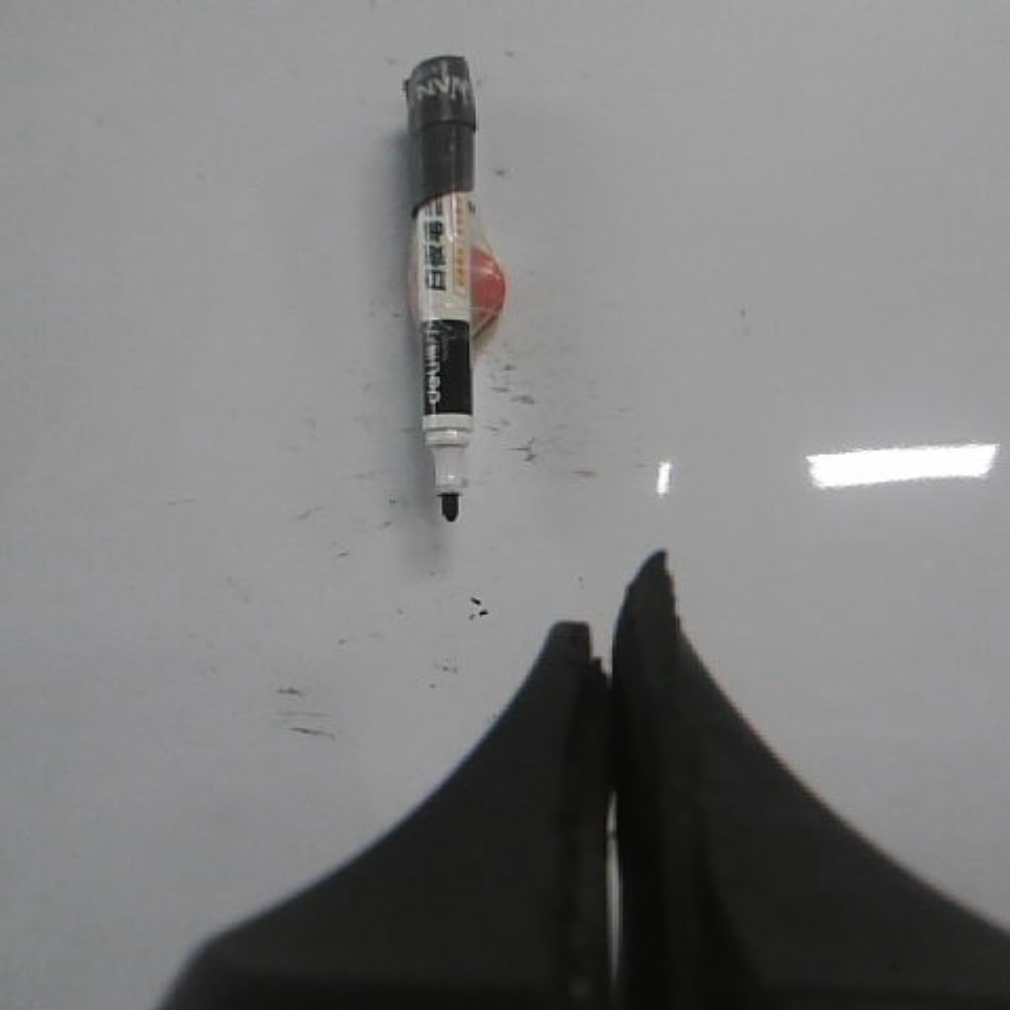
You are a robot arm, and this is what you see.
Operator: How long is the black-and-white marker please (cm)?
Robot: 13.8
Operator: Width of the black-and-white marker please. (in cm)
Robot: 1.8
